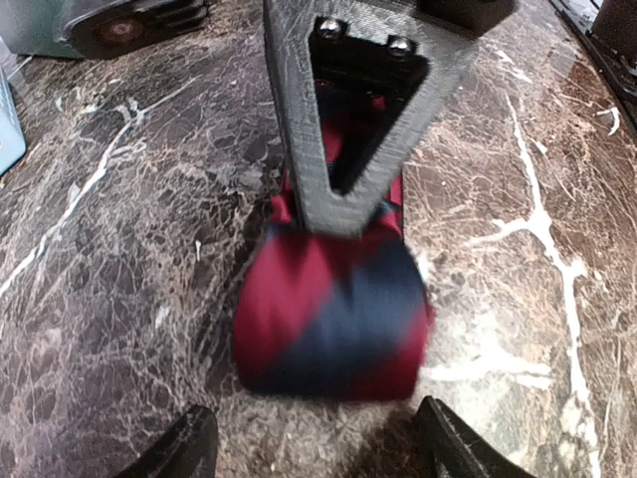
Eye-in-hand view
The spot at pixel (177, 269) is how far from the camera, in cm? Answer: about 12.4 cm
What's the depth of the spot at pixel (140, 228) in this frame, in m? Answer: about 0.134 m
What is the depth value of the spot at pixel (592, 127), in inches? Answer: about 6.7 in
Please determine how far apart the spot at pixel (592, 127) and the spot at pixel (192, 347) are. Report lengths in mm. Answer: about 269 mm
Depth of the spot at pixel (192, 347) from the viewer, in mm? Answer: about 109 mm
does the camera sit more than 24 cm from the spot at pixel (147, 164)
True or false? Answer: false
